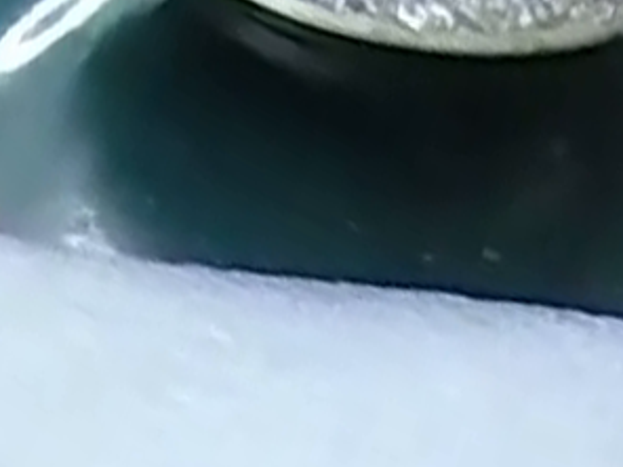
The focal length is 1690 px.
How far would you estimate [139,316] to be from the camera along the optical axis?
11.66 inches

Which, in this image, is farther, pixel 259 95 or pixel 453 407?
pixel 259 95

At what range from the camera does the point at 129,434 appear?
27.8 cm

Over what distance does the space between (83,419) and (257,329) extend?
36 millimetres

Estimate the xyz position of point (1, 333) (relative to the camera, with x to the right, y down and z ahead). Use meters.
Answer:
(-0.052, 0.017, 0.287)

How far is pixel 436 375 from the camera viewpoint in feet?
0.96

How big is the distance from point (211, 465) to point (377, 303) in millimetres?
46

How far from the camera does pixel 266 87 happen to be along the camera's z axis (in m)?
0.35

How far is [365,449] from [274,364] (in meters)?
0.02

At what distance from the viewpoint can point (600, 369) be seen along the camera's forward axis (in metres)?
0.30

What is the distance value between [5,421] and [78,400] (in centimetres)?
1.3

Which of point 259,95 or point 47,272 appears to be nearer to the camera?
point 47,272

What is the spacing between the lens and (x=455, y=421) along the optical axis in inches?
11.28

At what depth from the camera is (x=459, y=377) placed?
29.3cm

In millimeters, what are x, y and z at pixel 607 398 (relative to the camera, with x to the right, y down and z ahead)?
(52, 29, 295)

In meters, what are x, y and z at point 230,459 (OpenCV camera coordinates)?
(-0.013, 0.037, 0.277)

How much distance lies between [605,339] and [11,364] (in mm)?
105

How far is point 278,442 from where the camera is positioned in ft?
0.92

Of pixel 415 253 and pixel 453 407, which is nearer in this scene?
pixel 453 407

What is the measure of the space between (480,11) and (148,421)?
0.469ft

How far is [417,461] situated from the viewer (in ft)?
0.92
